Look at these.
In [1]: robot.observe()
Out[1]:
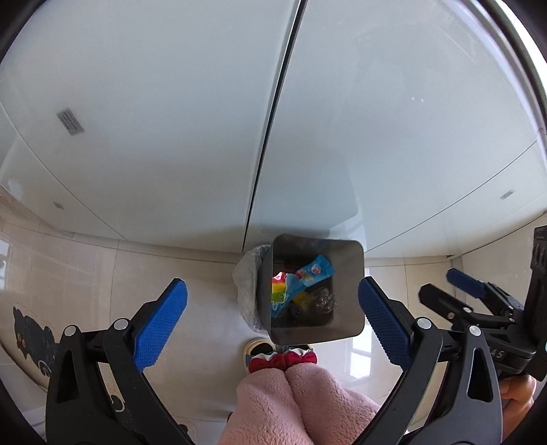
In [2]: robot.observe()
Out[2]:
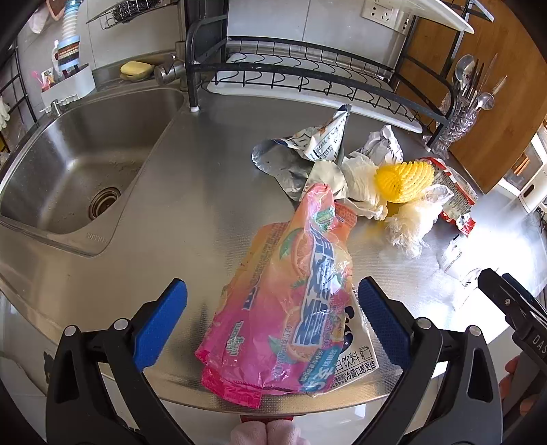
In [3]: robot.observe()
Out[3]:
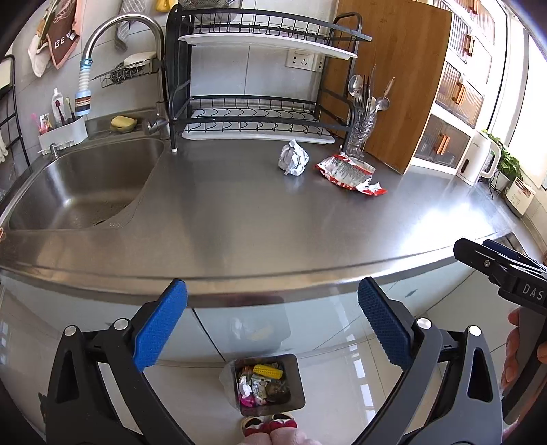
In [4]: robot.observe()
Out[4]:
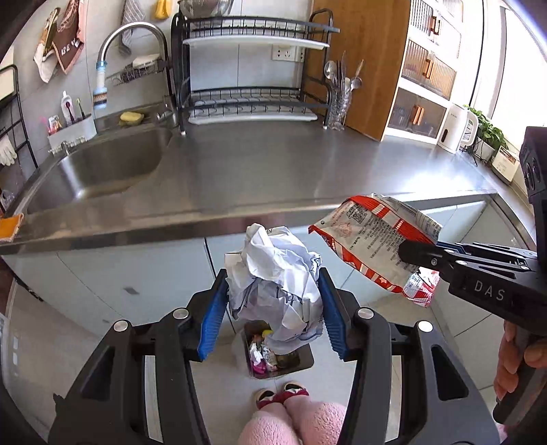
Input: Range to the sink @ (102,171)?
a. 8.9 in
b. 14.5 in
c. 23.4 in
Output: c. 23.4 in
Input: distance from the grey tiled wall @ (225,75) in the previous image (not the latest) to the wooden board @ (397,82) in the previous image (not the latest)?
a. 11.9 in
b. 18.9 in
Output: b. 18.9 in
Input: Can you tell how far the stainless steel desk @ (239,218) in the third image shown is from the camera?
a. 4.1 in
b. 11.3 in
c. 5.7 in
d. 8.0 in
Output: b. 11.3 in
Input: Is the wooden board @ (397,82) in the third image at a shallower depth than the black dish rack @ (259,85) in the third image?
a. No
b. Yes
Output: b. Yes
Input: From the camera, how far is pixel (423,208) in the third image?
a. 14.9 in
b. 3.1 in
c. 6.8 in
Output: a. 14.9 in
